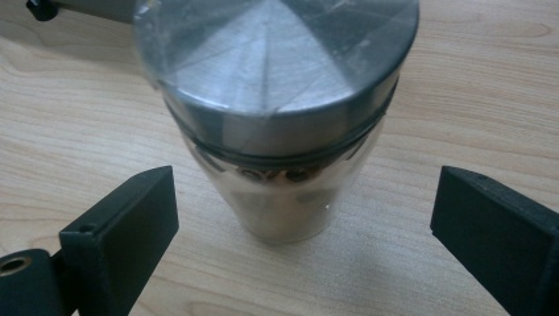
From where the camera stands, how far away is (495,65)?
6.52 inches

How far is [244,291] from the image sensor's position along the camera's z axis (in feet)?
0.40

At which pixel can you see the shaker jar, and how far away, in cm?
(281, 124), 4.3 cm

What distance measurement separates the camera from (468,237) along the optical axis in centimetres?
7.7

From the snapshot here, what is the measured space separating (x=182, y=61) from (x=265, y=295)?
104mm

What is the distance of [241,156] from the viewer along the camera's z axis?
5.2cm

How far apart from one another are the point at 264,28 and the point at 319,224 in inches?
3.31

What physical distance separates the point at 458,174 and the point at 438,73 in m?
0.11

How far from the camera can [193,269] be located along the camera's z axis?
0.13m

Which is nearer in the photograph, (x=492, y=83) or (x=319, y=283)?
(x=319, y=283)

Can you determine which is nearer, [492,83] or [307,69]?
[307,69]

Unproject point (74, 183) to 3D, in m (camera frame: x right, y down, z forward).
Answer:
(-0.105, 0.013, 0.147)

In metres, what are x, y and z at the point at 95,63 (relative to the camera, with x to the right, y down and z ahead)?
(-0.117, -0.060, 0.181)

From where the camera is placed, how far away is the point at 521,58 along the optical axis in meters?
0.17

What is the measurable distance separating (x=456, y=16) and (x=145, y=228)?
0.21 m

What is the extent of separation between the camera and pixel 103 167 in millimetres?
150

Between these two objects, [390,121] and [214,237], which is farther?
[390,121]

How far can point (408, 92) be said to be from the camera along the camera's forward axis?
0.16 meters
